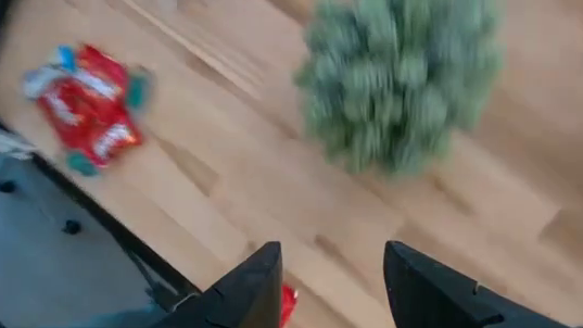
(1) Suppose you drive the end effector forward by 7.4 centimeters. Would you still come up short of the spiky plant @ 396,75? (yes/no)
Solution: Yes
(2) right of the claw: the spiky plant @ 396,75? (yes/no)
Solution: Yes
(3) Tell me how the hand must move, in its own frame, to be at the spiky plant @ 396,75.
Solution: Right: 4.6 centimeters / up: 4.9 centimeters / forward: 13.4 centimeters
